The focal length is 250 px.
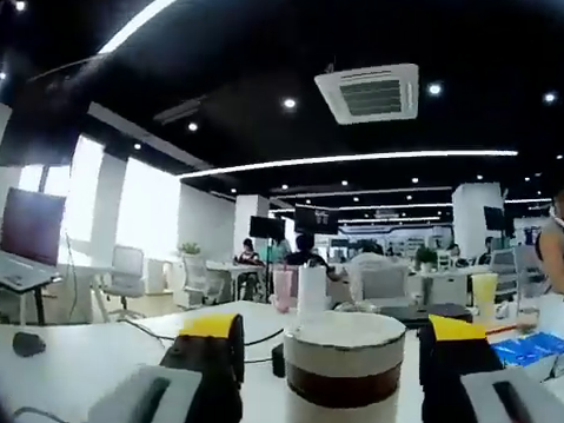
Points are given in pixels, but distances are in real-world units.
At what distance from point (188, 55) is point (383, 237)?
14.900 feet

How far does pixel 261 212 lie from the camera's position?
5806 millimetres

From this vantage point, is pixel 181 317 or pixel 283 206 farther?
pixel 283 206

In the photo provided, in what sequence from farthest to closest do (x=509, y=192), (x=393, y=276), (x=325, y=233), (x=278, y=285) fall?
(x=509, y=192), (x=325, y=233), (x=393, y=276), (x=278, y=285)

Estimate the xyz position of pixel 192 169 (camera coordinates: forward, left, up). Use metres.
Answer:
(5.332, 2.052, 0.930)

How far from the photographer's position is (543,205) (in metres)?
3.474

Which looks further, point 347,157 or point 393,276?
point 347,157

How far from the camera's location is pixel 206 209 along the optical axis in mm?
5830

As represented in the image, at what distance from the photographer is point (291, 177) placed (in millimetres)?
5604

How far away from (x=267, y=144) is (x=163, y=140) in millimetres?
1907

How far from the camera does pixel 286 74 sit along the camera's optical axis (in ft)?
8.312

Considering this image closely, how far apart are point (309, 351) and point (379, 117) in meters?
2.964

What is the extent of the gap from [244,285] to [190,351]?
14.056ft

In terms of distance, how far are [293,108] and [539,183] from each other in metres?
5.728

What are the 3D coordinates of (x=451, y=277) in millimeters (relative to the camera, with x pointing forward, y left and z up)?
(2122, -1761, -727)

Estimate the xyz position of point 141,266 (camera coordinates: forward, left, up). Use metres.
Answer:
(2.675, 1.763, -0.671)

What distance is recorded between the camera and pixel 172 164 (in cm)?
506.8

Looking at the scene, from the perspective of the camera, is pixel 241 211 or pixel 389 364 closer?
pixel 389 364

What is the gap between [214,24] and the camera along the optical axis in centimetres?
184.7

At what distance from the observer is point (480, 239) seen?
3.736 m

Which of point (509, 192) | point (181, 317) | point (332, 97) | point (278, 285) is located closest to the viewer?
point (181, 317)

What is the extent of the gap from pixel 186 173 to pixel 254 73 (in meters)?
3.402

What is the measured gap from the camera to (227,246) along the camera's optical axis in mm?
6150
